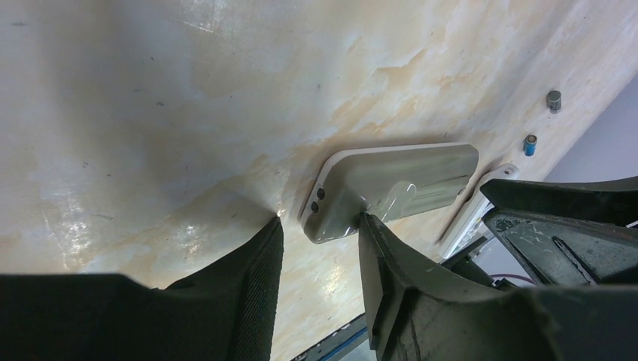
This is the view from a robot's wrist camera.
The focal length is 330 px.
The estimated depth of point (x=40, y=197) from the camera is 0.08 metres.
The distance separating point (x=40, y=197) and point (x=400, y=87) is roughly 0.13 metres.
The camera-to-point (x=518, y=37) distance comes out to 0.18 metres.
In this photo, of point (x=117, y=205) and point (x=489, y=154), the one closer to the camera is point (x=117, y=205).
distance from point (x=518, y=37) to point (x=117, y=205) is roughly 0.21 metres
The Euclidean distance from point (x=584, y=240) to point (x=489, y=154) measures 0.13 metres.
